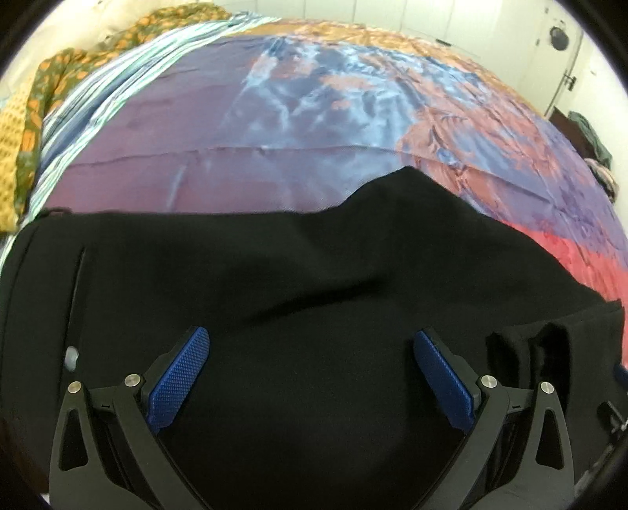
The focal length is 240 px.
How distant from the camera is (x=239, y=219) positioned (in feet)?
0.42

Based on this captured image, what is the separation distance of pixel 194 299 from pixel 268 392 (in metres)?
0.05

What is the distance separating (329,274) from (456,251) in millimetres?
72

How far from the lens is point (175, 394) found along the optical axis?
0.219 ft

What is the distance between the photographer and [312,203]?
15.4 cm

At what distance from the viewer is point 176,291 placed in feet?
0.34

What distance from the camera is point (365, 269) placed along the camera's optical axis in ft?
0.37

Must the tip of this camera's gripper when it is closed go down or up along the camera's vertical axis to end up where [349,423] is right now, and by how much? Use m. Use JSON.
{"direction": "down", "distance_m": 0.030}

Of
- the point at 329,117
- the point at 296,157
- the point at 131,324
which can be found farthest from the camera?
the point at 329,117

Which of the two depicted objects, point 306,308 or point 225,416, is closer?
point 225,416

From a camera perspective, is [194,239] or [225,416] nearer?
[225,416]

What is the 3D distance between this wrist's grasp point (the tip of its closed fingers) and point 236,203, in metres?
0.09

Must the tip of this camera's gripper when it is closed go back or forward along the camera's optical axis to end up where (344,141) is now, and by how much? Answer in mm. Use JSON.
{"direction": "forward", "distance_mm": 60}

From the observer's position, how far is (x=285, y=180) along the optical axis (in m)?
0.16

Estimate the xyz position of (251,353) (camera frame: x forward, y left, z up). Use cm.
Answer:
(9.7, 2.6, -4.0)

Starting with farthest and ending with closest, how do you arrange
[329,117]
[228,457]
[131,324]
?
[329,117] > [131,324] > [228,457]

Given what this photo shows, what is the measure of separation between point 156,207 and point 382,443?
0.20 meters

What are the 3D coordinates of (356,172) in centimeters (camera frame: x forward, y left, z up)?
(17.2, -3.5, 6.6)

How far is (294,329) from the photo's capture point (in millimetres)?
103

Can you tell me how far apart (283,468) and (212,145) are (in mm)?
225

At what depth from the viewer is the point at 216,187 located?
15.8cm

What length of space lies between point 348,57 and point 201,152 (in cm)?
37.6

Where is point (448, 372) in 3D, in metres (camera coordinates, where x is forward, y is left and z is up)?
(0.069, -0.048, -0.039)

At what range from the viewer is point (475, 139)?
0.748 feet

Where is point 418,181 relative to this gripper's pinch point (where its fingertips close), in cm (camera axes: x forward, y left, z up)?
(0.1, -6.6, 8.3)

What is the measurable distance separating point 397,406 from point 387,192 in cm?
11.0

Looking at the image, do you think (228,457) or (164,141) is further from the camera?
(164,141)
